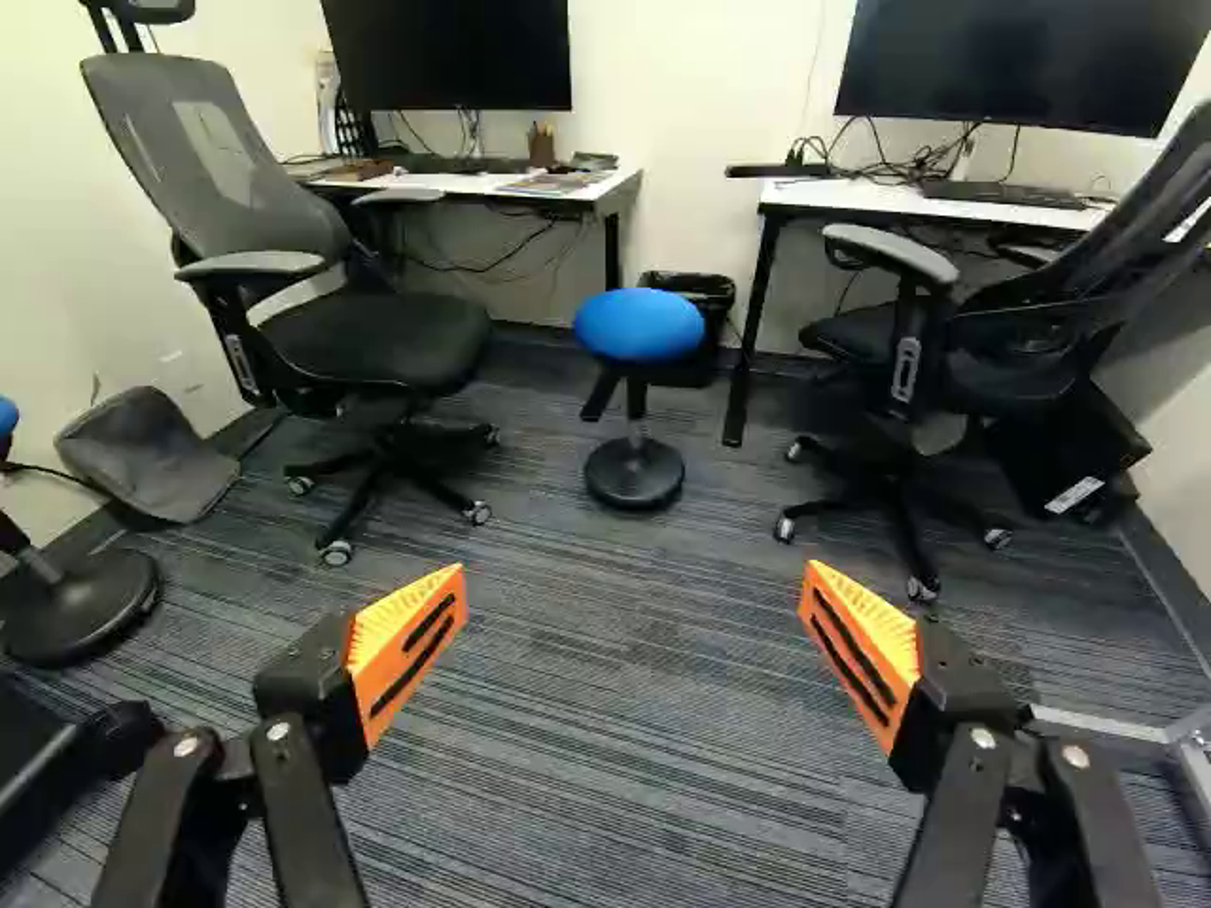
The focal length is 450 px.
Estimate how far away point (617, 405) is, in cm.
184.4
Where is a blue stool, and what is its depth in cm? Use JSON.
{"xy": [636, 330], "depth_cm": 101.0}
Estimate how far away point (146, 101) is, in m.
0.792
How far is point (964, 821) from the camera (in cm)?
8.5
